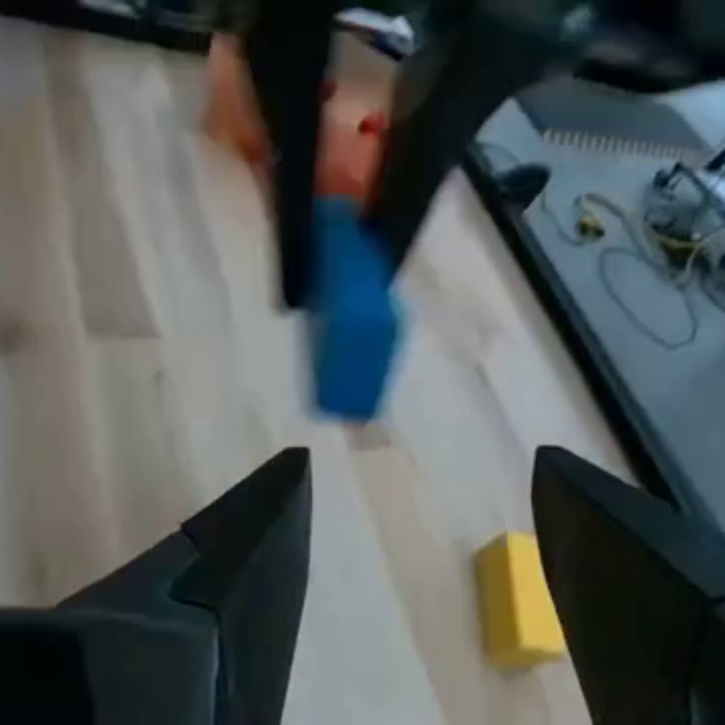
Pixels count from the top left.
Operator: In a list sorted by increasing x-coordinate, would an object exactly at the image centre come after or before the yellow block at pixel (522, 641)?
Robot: before
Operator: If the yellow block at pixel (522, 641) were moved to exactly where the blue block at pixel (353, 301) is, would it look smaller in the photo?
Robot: no
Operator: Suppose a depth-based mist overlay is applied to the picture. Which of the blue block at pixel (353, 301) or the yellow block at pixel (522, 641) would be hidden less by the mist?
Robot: the blue block
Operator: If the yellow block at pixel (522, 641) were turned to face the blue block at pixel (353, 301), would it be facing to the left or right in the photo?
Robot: left
